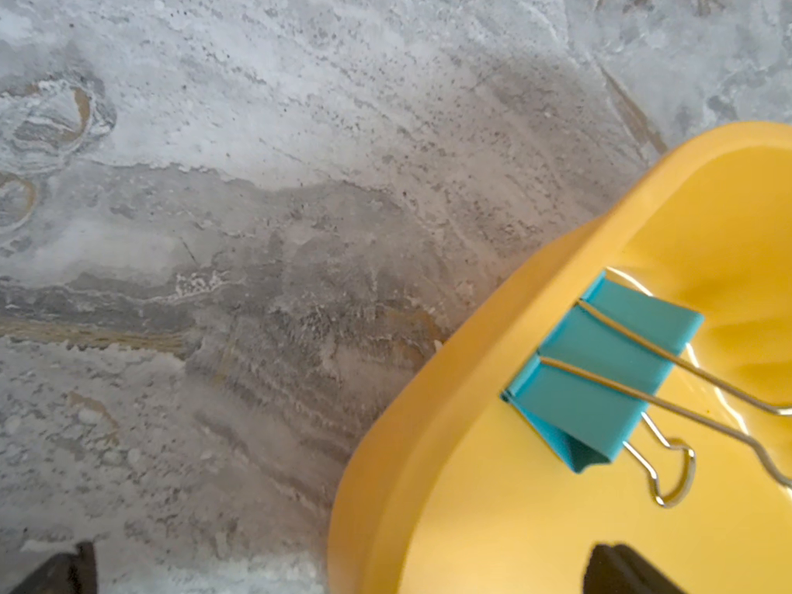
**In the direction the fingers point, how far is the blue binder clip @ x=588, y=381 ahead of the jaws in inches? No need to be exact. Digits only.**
2

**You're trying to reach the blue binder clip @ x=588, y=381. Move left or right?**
right

